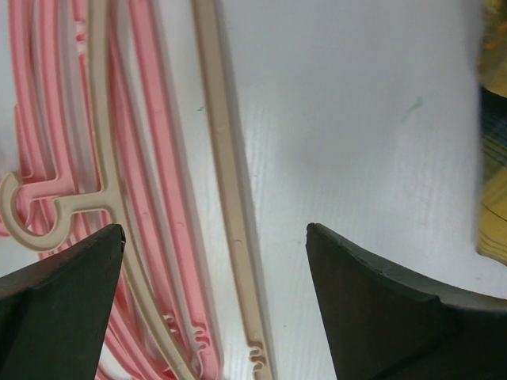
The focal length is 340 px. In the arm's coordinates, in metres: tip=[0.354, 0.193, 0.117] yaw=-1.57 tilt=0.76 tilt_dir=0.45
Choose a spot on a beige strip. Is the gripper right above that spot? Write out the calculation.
Beige strip: at (203, 23)
Spot straight below the gripper: (271, 184)
Gap right in the image ~ -0.050 m
Gap up in the image ~ 0.110 m
Image right, in the arm's axes = (cos(yaw), sin(yaw)) = (cos(-1.57), sin(-1.57)) = (0.001, -1.000)
Image up, in the arm's axes = (-sin(yaw), cos(yaw)) = (1.000, 0.001)
Move = gap right * image right + gap up * image up = -0.050 * (0.001, -1.000) + 0.110 * (1.000, 0.001) = (0.110, 0.050) m
Goal = tip + move = (0.354, 0.193) + (0.110, 0.050) = (0.464, 0.243) m
Distance to move = sqrt(0.110**2 + 0.050**2) = 0.121 m
Lined up (within 0.02 m)? 0.121 >= 0.02, so no
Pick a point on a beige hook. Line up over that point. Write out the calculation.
Beige hook: at (105, 199)
Spot straight below the gripper: (271, 184)
Gap right in the image ~ -0.135 m
Gap up in the image ~ -0.021 m
Image right, in the arm's axes = (cos(yaw), sin(yaw)) = (cos(-1.57), sin(-1.57)) = (0.001, -1.000)
Image up, in the arm's axes = (-sin(yaw), cos(yaw)) = (1.000, 0.001)
Move = gap right * image right + gap up * image up = -0.135 * (0.001, -1.000) + (-0.021) * (1.000, 0.001) = (-0.021, 0.135) m
Goal = tip + move = (0.354, 0.193) + (-0.021, 0.135) = (0.333, 0.328) m
Distance to move = sqrt((-0.021)**2 + 0.135**2) = 0.137 m
Lined up already (within 0.02 m)? 0.137 >= 0.02, so no
